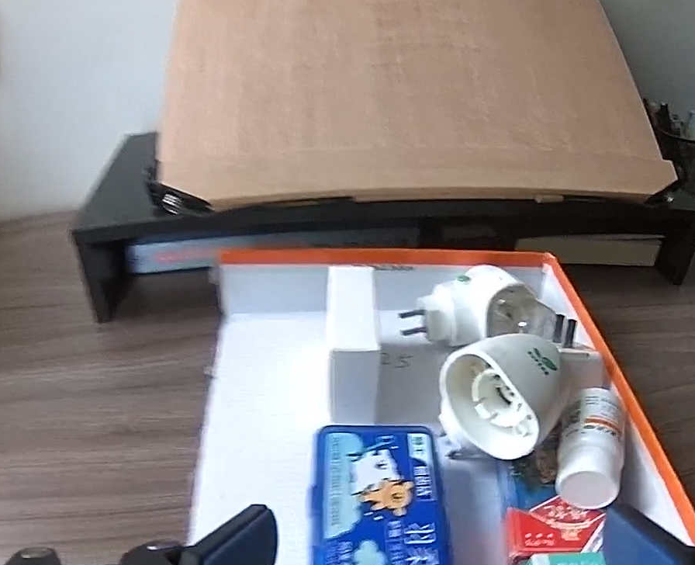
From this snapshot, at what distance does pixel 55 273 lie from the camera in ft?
1.524

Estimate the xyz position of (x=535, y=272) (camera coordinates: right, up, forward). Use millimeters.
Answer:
(131, 9, 392)

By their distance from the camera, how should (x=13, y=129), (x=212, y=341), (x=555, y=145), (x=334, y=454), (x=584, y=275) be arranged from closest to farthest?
(x=334, y=454) < (x=212, y=341) < (x=555, y=145) < (x=584, y=275) < (x=13, y=129)

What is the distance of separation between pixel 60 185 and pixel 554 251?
0.496 metres

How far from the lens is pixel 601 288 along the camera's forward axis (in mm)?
449

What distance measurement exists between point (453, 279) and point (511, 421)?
0.510 feet

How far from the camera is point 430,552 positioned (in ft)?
0.702

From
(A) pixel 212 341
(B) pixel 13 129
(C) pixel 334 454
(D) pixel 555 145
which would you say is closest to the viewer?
(C) pixel 334 454

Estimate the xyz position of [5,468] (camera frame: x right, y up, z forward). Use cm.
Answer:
(-20.9, -9.8, 29.0)

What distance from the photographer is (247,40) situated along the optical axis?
0.429 m

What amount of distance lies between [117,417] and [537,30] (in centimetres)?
45.1

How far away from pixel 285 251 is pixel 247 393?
9.9cm

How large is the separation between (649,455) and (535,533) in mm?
70

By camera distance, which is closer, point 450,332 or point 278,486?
point 278,486

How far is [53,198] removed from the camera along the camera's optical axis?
568 mm

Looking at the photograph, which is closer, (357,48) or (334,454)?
(334,454)

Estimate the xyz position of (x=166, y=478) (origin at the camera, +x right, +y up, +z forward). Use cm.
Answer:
(-10.0, -10.0, 28.8)

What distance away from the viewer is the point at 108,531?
0.259 m

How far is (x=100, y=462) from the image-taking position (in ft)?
0.970

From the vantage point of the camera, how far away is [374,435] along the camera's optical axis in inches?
10.55

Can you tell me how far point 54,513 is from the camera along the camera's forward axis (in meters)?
0.266

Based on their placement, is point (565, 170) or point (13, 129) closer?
point (565, 170)

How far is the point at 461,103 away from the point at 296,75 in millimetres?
125
